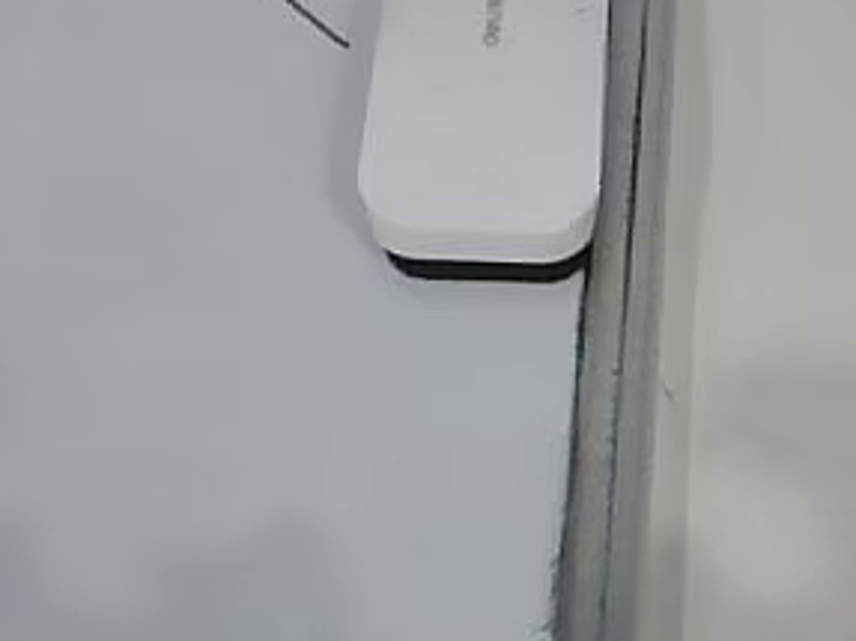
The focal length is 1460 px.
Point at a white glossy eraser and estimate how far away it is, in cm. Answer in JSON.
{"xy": [481, 150], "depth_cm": 37.2}
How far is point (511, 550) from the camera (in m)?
0.34
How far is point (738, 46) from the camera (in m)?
0.45
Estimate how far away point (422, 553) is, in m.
0.34
